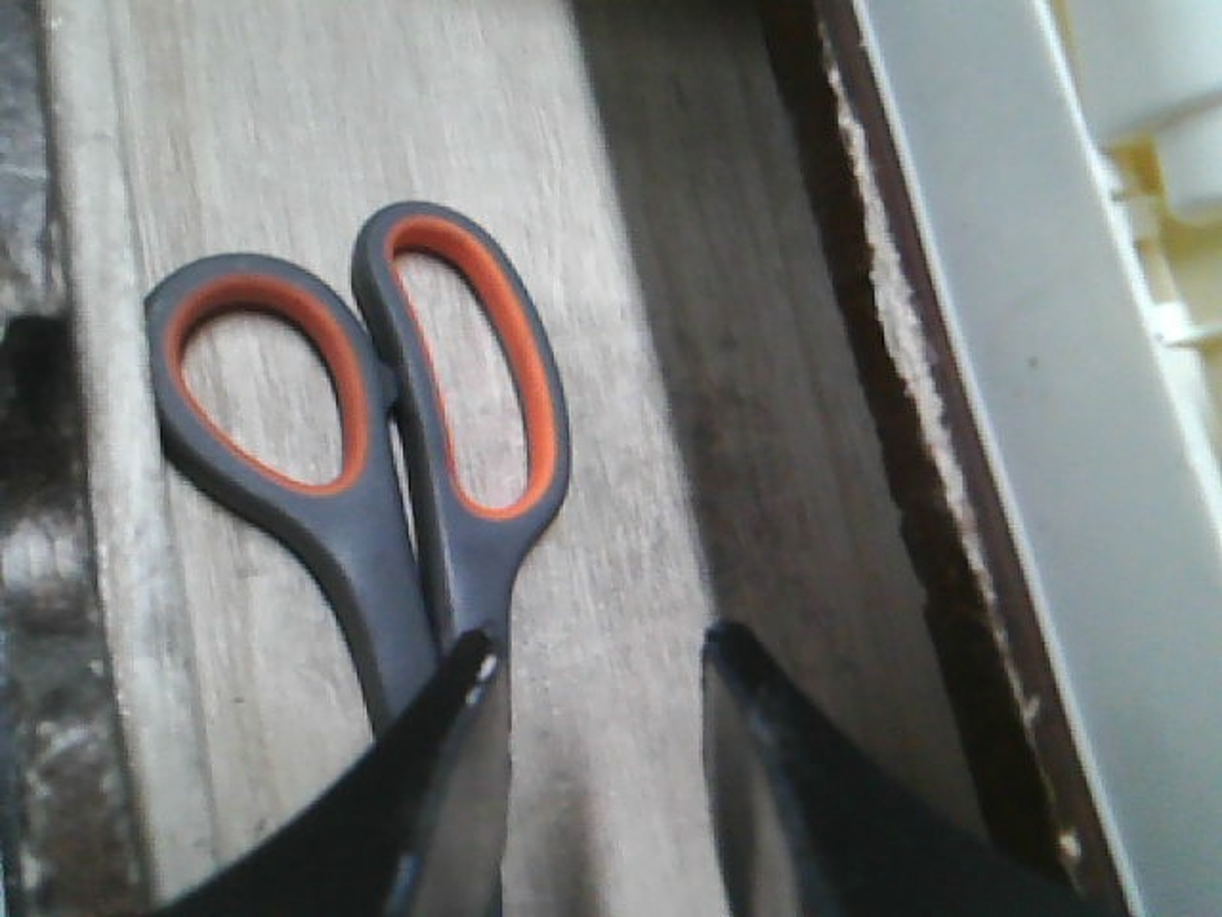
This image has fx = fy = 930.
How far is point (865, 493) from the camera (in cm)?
24.5
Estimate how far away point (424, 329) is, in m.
0.19
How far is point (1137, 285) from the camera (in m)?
0.13
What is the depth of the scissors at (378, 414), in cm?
17.5
